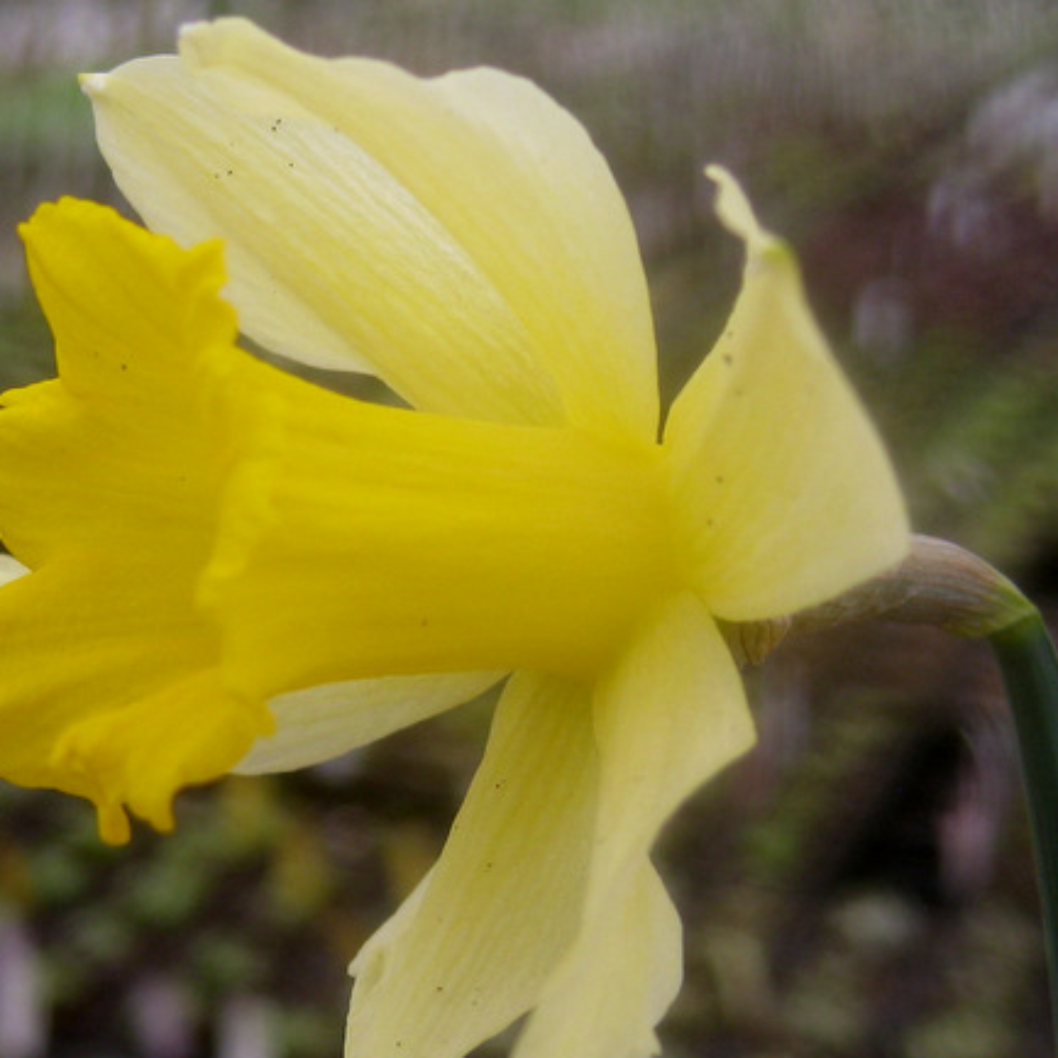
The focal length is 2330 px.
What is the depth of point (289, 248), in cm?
15.5
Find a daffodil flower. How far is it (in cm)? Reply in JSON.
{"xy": [404, 529], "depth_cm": 14.2}
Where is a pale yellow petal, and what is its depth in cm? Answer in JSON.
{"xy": [394, 221], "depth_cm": 15.4}
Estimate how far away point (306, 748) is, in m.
0.158
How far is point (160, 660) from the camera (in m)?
0.145
